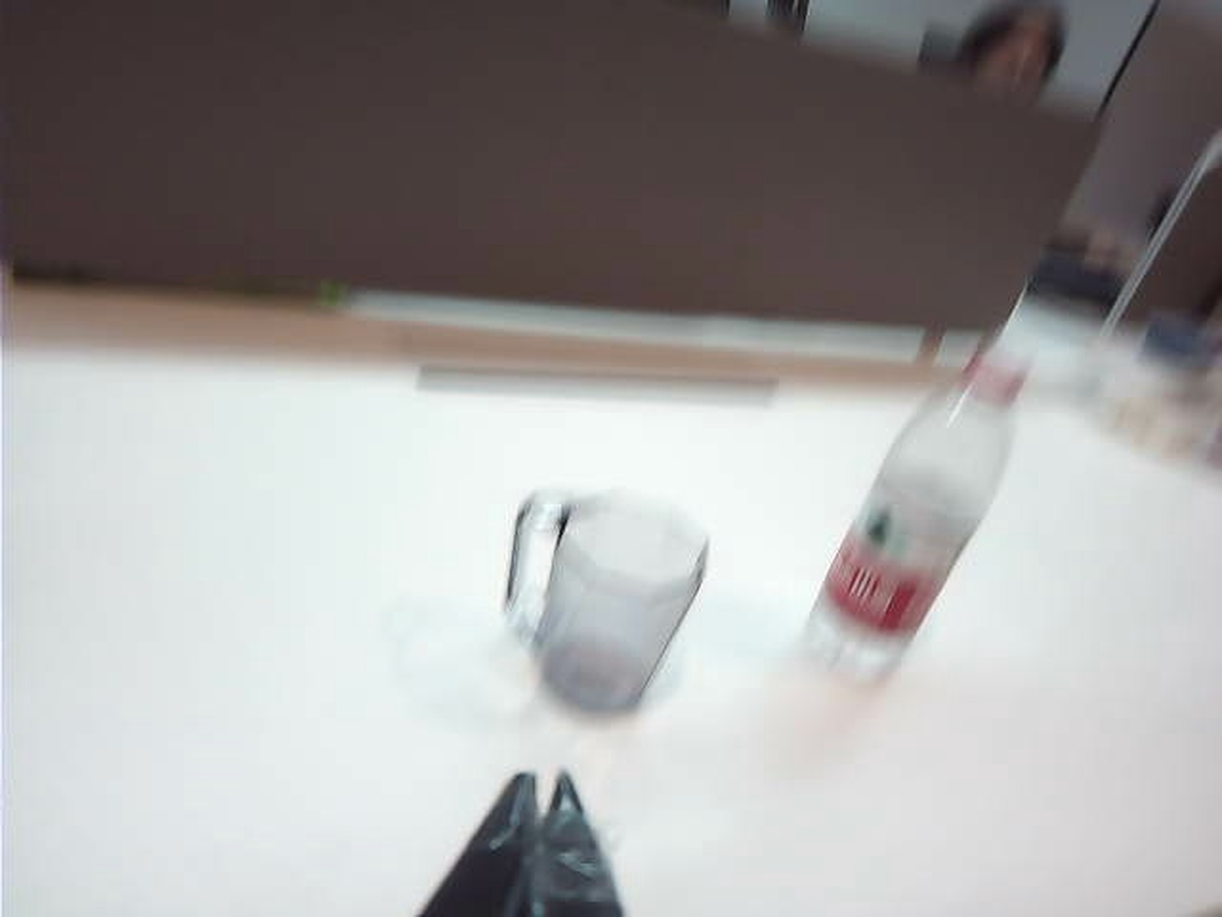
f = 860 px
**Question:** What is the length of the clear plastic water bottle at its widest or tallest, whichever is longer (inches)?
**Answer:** roughly 8.7in

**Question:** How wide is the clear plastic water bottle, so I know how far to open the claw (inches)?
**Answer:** roughly 2.4in

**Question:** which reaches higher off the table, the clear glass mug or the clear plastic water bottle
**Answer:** the clear plastic water bottle

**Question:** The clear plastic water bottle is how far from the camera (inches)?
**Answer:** roughly 19.1in

